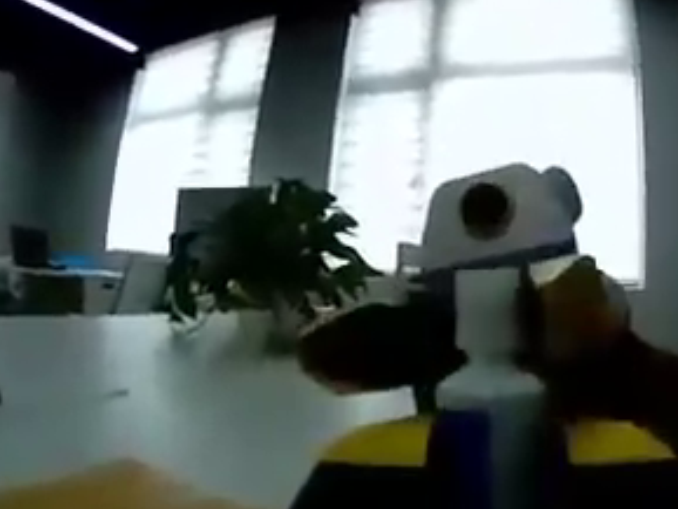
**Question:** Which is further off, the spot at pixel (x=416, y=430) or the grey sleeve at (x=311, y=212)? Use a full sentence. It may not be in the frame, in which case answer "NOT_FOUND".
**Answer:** NOT_FOUND

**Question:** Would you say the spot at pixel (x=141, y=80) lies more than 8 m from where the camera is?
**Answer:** nope

